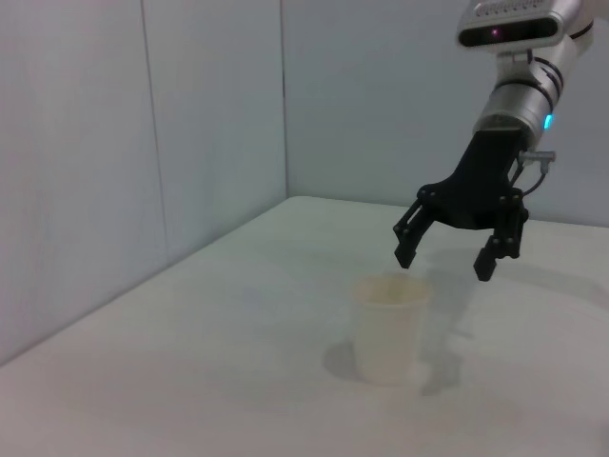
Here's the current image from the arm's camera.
When the surface at 407,138 and the surface at 73,86 are compared by camera distance, the farther is the surface at 407,138.
Of the surface at 604,370 and the surface at 133,52, the one in front from the camera's view is the surface at 604,370.
The estimated distance from the surface at 604,370 to the surface at 407,138 is 54 cm.
The surface at 327,170 has a depth from the camera of 105 cm.
The surface at 99,340 lies at roughly 57 cm from the camera.
